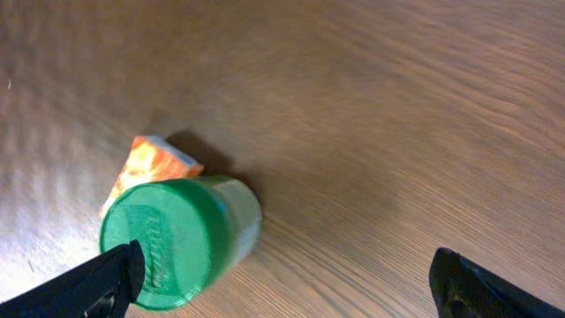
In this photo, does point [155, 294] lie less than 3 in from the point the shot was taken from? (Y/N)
N.
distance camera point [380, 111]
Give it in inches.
Approximately 7.9 in.
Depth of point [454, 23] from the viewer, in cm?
Approximately 19.2 cm.
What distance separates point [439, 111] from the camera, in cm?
Approximately 19.2 cm.
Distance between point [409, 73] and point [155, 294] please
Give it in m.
Approximately 0.205 m.
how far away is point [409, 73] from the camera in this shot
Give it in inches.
Approximately 7.8 in.
